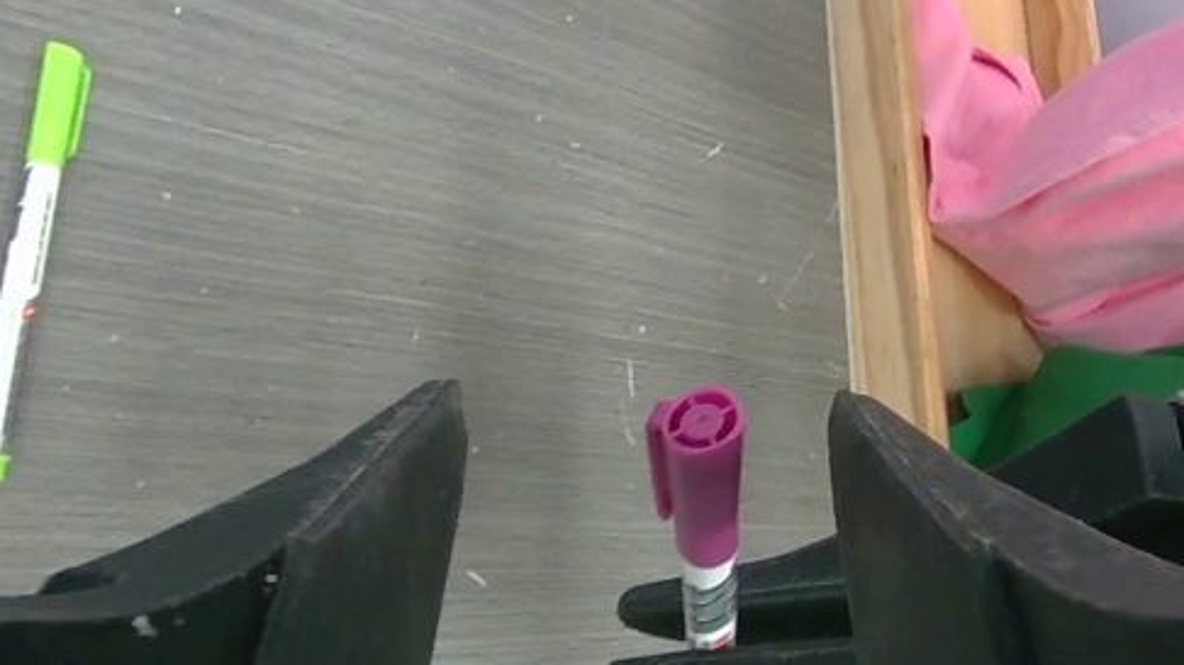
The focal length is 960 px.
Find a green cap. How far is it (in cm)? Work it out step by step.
Location: (64, 74)
Opposite edges: (49, 163), (71, 48)
Size in the image = √((71 − 49)² + (163 − 48)²) = 117 px
Real size ≈ 4.0 cm
Distance from the camera = focal length × real size ÷ size in the image = 960 × 4.0 ÷ 117 = 32.8 cm
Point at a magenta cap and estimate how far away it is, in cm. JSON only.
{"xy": [693, 432], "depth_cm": 13.7}
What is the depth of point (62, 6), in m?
0.323
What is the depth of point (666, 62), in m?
0.492
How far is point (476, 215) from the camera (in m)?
0.407
